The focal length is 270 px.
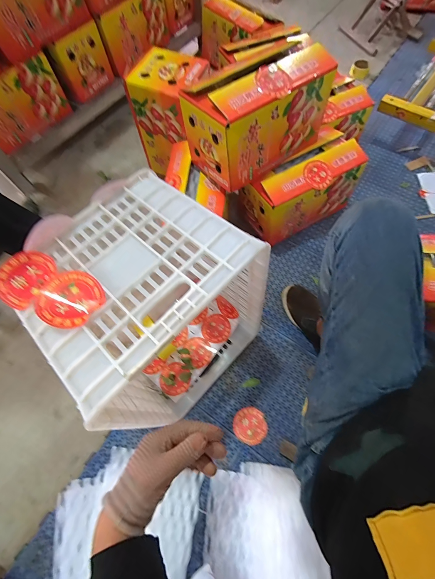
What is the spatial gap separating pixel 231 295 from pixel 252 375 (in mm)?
255

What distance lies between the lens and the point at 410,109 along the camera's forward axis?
3.105 feet

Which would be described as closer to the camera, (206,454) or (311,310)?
(206,454)

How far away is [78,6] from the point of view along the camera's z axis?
35.00 inches

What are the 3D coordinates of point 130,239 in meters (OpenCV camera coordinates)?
(-0.138, -0.081, 0.425)

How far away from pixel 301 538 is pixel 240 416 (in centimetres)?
29.7

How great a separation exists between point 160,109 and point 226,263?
2.263 ft

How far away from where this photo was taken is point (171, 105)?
78.7cm

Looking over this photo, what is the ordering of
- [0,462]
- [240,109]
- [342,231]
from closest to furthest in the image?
1. [342,231]
2. [240,109]
3. [0,462]

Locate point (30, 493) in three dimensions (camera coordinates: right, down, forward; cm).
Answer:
(-49.2, 53.8, 70.1)

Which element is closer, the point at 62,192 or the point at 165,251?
the point at 165,251

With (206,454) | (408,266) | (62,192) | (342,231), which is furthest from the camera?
(62,192)

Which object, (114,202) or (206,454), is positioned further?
(114,202)

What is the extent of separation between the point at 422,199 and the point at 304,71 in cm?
69.2

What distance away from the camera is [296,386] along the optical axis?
29.50 inches

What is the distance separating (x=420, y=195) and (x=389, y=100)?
361 mm

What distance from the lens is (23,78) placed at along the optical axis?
2.907 feet

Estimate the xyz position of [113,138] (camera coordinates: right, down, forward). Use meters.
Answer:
(-0.477, -0.693, 1.225)

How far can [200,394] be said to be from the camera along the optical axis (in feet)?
2.449

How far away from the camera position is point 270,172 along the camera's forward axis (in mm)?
798

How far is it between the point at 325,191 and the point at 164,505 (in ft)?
3.063

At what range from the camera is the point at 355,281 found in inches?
16.02

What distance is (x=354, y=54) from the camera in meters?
1.446
